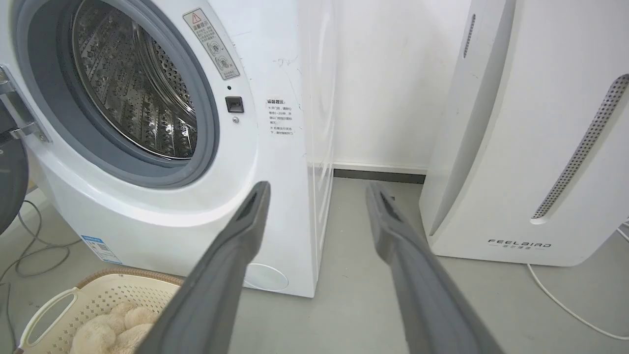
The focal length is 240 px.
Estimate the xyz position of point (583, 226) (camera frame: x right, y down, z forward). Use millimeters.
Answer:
(600, 115, 505)

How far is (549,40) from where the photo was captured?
33.3cm

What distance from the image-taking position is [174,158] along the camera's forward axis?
0.520 metres

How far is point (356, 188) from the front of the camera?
3.073 feet

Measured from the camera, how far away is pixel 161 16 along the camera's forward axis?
0.278m

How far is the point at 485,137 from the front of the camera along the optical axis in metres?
0.442

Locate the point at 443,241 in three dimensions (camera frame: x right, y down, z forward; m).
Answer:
(0.337, 0.173, 0.618)

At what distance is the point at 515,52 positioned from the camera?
0.355 meters

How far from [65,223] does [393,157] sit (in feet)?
3.954

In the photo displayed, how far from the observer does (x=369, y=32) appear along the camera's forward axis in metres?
0.678

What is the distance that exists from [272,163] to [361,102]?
1.787ft

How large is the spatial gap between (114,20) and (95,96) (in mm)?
205

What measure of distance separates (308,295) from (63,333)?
1.615ft

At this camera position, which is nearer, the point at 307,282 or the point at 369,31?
the point at 307,282

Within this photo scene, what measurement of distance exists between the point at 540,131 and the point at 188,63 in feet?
1.854

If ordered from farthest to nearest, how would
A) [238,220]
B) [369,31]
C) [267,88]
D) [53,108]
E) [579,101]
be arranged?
[369,31] → [53,108] → [579,101] → [267,88] → [238,220]

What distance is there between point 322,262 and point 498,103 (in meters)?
0.541

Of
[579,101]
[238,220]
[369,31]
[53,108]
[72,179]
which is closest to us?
[238,220]

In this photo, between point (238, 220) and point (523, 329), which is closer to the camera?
point (238, 220)

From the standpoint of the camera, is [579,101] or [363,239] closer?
[579,101]

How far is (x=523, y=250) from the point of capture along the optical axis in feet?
1.914

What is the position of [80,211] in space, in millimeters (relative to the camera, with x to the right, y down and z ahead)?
(-523, 83, 522)

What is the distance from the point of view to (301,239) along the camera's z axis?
43.9cm
